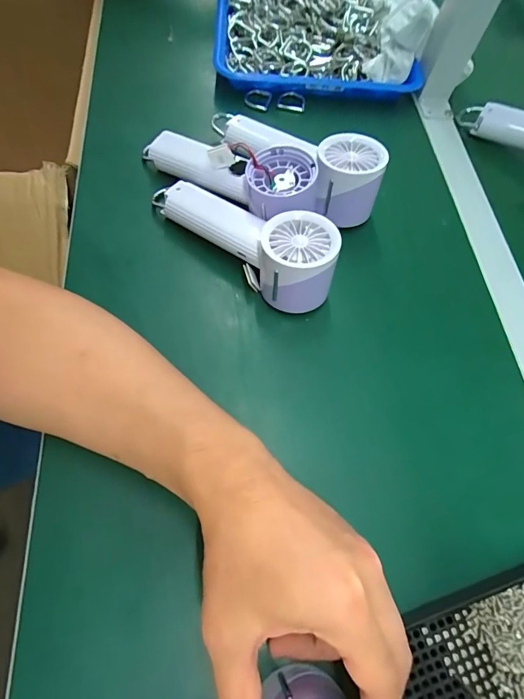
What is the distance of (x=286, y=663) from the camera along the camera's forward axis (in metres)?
0.25

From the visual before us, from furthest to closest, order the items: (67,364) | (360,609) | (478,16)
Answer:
(478,16), (67,364), (360,609)

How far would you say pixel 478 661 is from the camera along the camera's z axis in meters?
0.25

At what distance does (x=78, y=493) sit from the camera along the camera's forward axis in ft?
0.90

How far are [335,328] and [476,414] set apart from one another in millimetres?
139

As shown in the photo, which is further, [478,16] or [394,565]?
[478,16]

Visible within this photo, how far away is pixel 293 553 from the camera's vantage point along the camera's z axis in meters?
0.19

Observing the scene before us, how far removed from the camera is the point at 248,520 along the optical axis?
206 mm

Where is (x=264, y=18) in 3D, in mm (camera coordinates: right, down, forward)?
(3, -416, 486)

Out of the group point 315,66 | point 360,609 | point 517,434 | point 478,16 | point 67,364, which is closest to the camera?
point 360,609

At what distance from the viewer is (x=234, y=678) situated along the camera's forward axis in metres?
0.19

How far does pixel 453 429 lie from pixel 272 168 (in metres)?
0.28

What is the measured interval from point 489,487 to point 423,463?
52 millimetres

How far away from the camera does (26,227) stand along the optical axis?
428mm

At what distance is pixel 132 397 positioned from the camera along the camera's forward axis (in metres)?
0.24

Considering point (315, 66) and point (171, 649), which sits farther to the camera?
point (315, 66)

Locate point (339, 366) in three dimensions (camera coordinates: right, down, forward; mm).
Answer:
(66, 14, 340)

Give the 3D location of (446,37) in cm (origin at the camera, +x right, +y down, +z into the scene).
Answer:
(20.0, -33.9, 42.5)

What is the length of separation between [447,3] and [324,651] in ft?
1.94

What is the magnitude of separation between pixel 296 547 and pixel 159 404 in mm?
109

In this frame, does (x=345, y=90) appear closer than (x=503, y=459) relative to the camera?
No

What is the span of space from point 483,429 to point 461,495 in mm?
58

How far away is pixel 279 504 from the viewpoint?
0.700ft
